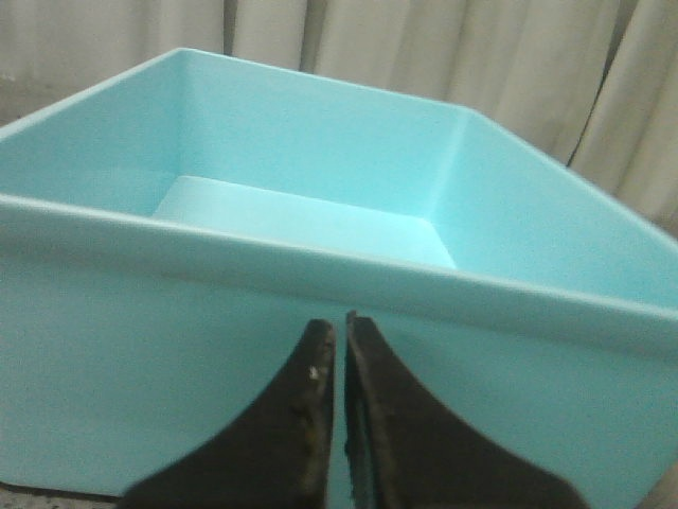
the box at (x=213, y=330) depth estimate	138 millimetres.
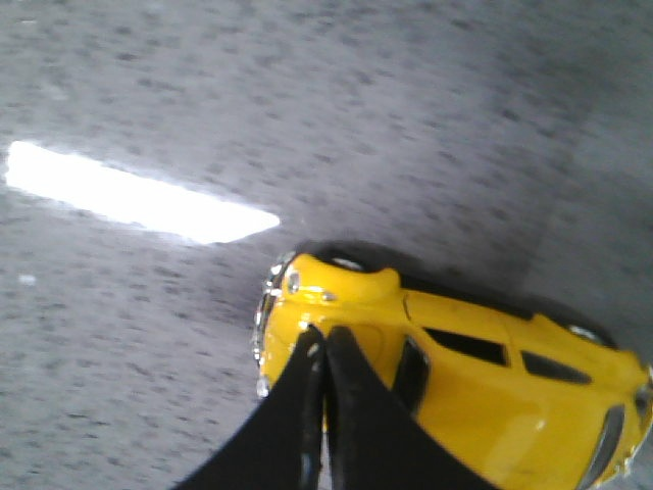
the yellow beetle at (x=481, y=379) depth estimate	117 millimetres.
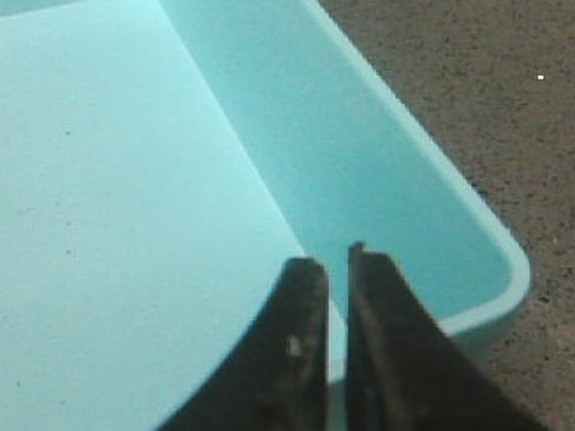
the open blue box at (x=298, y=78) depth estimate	285 millimetres.
